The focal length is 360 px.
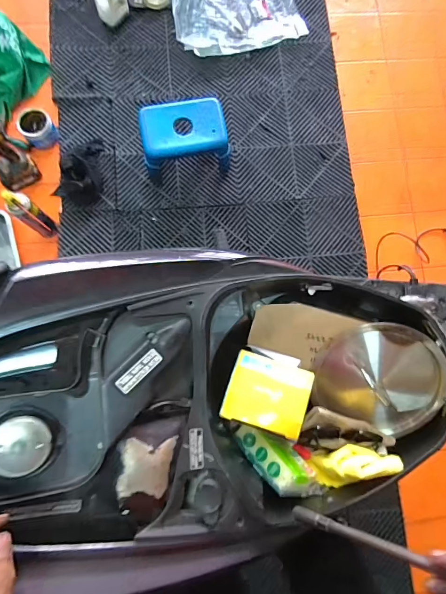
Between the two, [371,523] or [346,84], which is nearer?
[371,523]

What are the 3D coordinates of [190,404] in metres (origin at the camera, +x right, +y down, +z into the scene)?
(-0.038, 0.128, 0.427)

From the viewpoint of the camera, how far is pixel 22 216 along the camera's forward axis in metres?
1.038

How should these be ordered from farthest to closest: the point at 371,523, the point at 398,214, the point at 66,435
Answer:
1. the point at 398,214
2. the point at 371,523
3. the point at 66,435

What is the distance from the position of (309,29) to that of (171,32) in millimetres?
517

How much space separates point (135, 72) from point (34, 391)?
131.1cm

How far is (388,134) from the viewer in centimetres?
130.3

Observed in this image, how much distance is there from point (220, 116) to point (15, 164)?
65.1 centimetres

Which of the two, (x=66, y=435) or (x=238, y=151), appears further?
(x=238, y=151)

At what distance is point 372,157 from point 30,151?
45.95 inches

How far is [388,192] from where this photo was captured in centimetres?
125.1

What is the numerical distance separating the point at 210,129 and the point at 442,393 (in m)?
0.978

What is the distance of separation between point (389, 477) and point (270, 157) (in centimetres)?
109.3

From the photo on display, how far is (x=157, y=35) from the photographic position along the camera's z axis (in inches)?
52.94

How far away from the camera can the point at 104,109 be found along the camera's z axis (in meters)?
1.298

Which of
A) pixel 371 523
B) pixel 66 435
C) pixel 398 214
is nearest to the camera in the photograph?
pixel 66 435

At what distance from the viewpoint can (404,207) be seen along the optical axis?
124.2cm

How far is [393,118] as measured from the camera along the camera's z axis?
131.4 centimetres

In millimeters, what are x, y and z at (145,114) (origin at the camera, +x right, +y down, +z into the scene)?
(-233, -555, 1117)

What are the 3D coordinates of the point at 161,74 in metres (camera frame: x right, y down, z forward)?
(-0.221, -0.803, 1.327)

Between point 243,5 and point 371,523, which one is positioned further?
point 243,5

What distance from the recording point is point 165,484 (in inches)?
15.32

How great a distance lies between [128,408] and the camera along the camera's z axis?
15.35 inches
